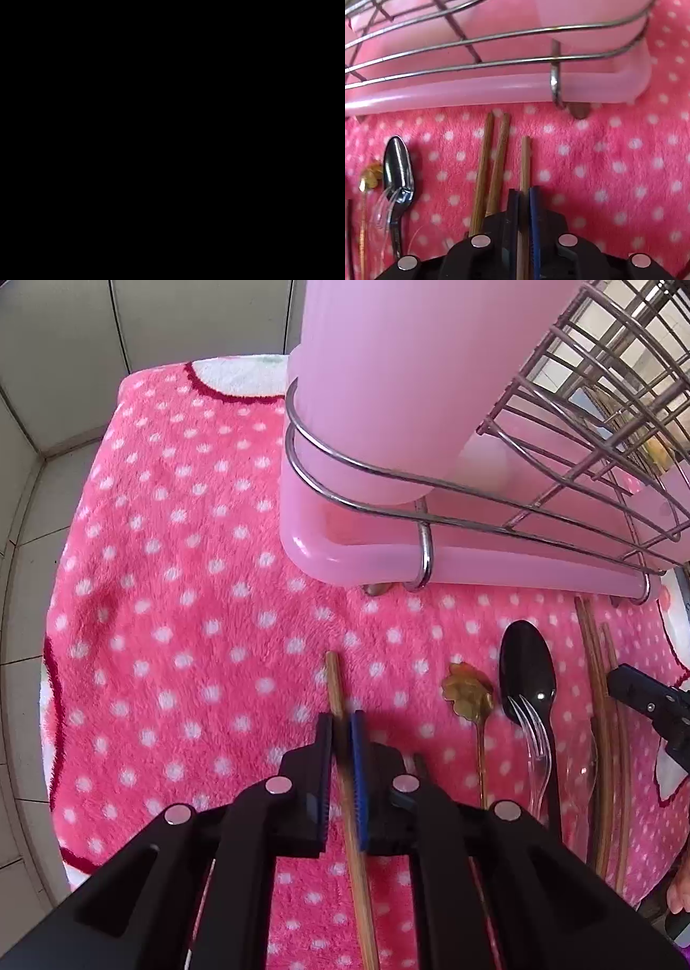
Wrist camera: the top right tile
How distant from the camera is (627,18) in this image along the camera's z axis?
7.7 centimetres

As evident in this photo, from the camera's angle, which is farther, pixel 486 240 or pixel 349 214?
pixel 349 214

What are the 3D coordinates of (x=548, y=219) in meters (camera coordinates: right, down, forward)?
(0.013, 0.033, 0.096)

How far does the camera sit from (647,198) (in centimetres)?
11.1

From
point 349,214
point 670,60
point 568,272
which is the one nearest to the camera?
point 568,272

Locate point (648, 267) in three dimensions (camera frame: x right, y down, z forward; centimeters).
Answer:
(4.3, 4.3, 6.1)

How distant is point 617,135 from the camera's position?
0.128m

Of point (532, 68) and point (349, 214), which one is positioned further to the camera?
point (349, 214)

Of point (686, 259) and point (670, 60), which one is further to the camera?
point (670, 60)

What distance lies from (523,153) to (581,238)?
67 millimetres

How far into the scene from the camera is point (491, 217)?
99 mm

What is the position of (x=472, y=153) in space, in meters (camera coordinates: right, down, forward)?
(-0.028, 0.008, 0.147)

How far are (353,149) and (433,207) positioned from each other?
0.109 m

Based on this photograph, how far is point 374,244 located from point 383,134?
3.51 inches

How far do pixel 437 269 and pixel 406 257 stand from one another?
12 mm

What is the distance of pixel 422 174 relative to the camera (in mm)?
151

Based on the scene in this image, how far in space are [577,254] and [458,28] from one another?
100mm

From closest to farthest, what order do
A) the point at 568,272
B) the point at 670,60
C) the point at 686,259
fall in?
the point at 568,272
the point at 686,259
the point at 670,60

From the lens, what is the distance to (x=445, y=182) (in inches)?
5.70

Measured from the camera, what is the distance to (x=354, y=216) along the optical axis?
0.156m

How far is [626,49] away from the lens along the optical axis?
95mm

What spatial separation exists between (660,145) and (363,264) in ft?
0.740

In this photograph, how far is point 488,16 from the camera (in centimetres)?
17.4
